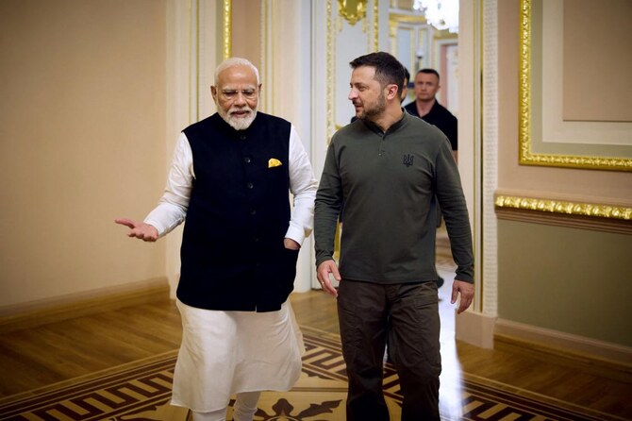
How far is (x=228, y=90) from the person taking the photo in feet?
8.74

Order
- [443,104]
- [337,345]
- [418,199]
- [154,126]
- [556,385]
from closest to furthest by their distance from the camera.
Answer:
[418,199] < [556,385] < [337,345] < [154,126] < [443,104]

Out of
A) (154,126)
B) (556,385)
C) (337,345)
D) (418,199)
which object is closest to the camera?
(418,199)

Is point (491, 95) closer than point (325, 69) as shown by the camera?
Yes

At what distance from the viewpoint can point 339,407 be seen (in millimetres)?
3459

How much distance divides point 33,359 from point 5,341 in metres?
0.47

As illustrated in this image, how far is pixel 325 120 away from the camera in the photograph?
5.80 meters

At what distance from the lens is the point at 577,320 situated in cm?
404

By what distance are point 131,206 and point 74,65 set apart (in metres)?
1.05

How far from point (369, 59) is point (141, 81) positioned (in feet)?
10.4

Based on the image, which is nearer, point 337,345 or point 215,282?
point 215,282

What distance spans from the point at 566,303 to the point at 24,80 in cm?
355

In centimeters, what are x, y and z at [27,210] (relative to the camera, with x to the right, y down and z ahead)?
(-186, 0, 487)

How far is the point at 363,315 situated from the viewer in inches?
104

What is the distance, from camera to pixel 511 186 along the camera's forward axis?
4.28 m

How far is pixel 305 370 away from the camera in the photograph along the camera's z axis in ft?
13.1

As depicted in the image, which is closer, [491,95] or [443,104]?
[491,95]

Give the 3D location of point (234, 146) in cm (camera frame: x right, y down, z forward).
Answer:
(-29, -23, 272)

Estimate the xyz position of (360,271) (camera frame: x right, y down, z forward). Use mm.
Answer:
(157, 213, 2635)

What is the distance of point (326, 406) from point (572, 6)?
94.2 inches

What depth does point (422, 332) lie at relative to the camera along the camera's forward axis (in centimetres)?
257

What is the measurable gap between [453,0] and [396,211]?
4.43 metres

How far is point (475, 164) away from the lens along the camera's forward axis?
4402mm
